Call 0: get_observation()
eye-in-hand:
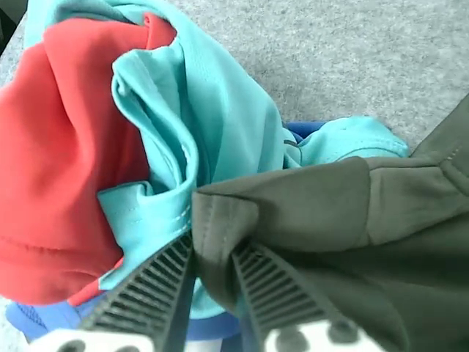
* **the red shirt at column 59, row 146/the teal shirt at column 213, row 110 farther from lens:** The teal shirt.
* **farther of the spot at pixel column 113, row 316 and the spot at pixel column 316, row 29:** The spot at pixel column 316, row 29.
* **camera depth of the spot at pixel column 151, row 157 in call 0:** 12 cm.
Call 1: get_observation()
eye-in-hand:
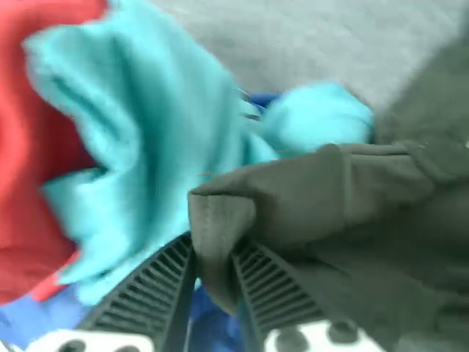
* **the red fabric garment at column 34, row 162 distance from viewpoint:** 12 cm.
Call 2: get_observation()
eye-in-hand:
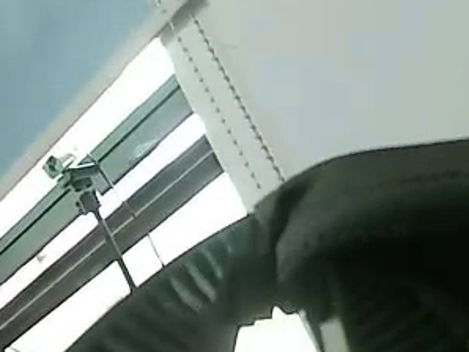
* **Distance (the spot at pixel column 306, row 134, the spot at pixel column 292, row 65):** 9 cm.
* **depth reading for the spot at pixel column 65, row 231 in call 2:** 158 cm.
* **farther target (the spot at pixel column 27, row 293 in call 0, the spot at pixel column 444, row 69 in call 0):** The spot at pixel column 444, row 69 in call 0.
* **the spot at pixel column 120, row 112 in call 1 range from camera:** 12 cm.
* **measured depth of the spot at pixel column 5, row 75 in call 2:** 142 cm.
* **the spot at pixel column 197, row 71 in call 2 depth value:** 94 cm.
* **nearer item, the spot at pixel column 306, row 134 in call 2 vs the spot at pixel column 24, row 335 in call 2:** The spot at pixel column 306, row 134 in call 2.
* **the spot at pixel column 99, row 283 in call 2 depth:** 155 cm.
